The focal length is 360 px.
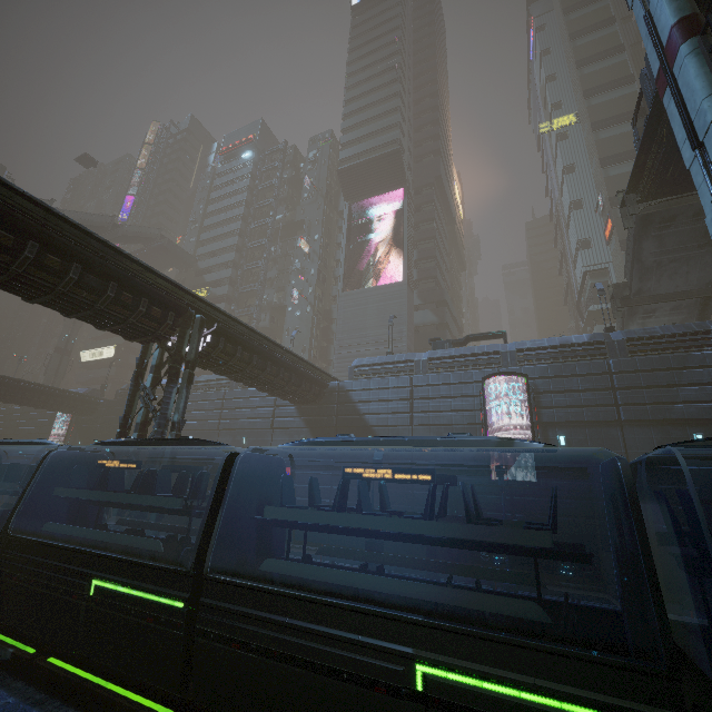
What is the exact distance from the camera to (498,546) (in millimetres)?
6098

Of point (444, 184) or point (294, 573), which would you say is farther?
point (444, 184)

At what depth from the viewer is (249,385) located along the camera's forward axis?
79.0 feet

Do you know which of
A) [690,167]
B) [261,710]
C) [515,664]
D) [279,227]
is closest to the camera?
[515,664]

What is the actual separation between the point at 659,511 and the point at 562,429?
5555 millimetres

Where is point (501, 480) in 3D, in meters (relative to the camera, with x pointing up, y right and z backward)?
(-5.93, 6.95, -17.03)

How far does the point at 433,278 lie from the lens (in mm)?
44750

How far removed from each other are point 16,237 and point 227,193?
57482mm

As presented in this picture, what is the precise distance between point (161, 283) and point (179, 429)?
6737mm

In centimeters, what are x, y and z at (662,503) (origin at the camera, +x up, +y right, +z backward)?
(-264, 549, -637)

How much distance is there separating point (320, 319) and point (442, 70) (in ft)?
169

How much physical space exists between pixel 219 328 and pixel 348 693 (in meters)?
16.2

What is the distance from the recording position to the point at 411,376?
2617cm

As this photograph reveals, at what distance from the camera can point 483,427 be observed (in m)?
22.6

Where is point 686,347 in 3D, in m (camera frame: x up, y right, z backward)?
(0.47, 18.77, -20.19)

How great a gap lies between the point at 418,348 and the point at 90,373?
60764 millimetres

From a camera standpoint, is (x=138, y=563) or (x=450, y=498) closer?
(x=138, y=563)

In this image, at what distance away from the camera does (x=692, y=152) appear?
1161cm

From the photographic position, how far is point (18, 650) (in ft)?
34.3

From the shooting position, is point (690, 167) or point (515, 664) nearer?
point (515, 664)

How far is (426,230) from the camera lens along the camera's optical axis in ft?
155

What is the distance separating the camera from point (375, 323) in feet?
138

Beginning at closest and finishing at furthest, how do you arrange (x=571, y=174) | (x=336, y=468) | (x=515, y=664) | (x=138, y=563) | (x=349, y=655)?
(x=515, y=664) → (x=349, y=655) → (x=138, y=563) → (x=336, y=468) → (x=571, y=174)
